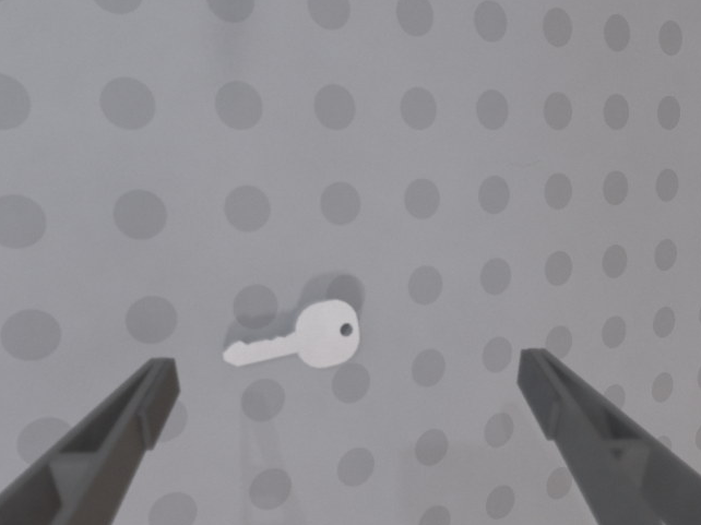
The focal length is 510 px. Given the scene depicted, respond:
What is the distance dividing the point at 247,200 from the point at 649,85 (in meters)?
0.150

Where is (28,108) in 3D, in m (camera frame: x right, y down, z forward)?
(-0.071, -0.034, 0.114)

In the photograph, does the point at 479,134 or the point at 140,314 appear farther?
the point at 479,134

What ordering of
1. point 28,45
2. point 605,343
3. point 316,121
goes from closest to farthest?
point 28,45, point 316,121, point 605,343

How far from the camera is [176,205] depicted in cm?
12.7

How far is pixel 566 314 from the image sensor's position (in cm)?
17.8

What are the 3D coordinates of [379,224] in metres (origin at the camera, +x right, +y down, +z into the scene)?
(0.008, -0.011, 0.148)

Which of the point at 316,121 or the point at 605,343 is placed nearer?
the point at 316,121

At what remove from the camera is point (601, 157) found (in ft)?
0.585

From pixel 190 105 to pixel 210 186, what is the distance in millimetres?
20

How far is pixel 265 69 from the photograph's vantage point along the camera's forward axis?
5.23 inches

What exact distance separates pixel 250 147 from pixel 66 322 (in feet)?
0.201

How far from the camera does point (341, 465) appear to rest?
0.150m

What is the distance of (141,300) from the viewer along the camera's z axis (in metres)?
0.126

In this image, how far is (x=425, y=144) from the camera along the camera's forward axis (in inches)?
5.99

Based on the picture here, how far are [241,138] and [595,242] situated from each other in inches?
4.98

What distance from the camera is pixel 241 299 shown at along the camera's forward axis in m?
0.135

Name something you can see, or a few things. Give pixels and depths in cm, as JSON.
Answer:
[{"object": "key", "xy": [306, 337], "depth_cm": 13.9}]
